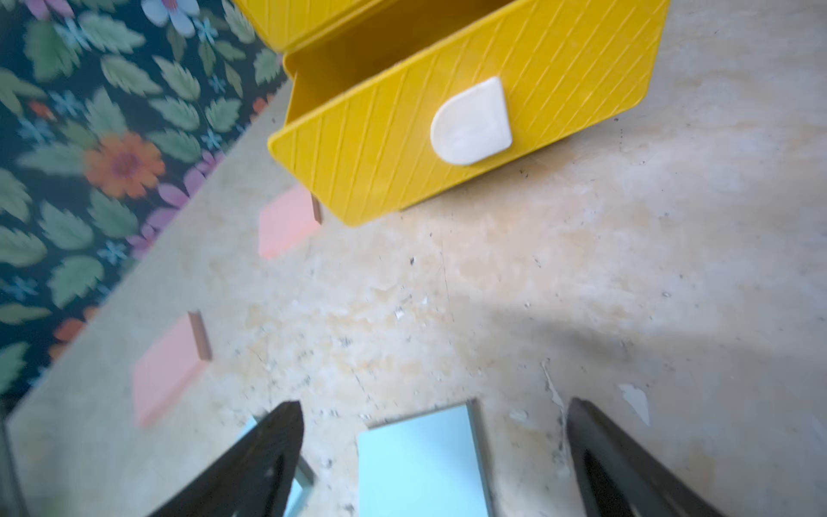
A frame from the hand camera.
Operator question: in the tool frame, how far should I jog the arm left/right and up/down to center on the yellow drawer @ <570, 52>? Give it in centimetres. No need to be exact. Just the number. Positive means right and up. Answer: (6, 10)
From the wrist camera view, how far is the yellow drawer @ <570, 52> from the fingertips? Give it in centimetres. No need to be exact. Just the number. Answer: 15
